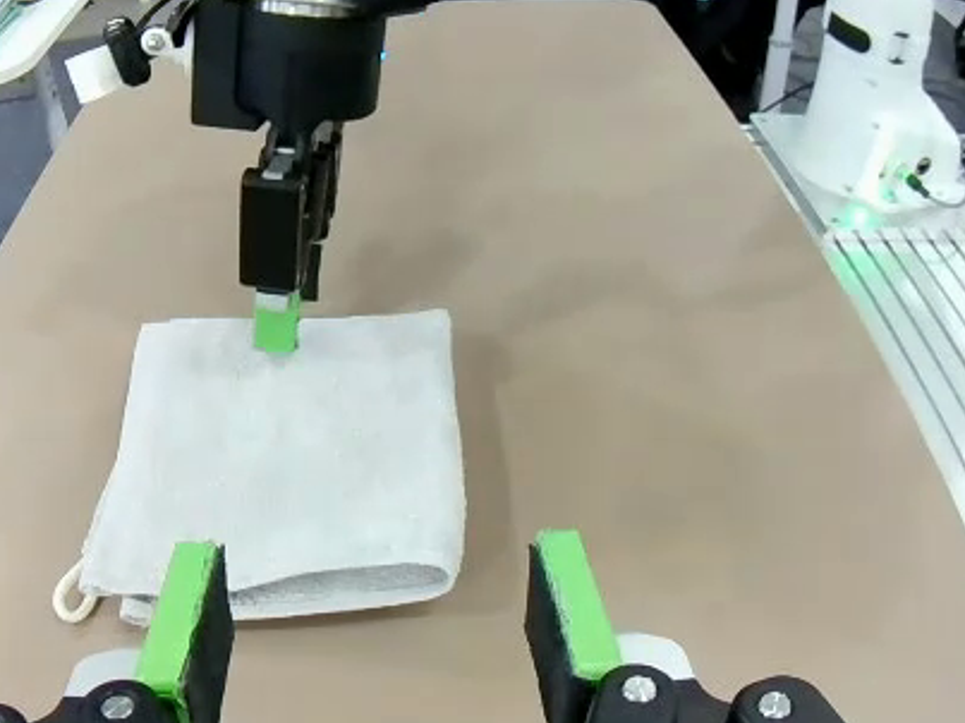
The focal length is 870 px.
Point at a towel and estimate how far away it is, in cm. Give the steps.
Location: (314, 458)
Endpoints: (111, 474), (460, 461)
Span in the image = √((460 − 111)² + (474 − 461)²) = 349 px
Real span ≈ 18.2 cm
Depth = focal length × real span ÷ span in the image = 870 × 18.2 ÷ 349 = 45.4 cm
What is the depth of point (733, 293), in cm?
51.6
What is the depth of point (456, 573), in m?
0.378
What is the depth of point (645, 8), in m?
0.883
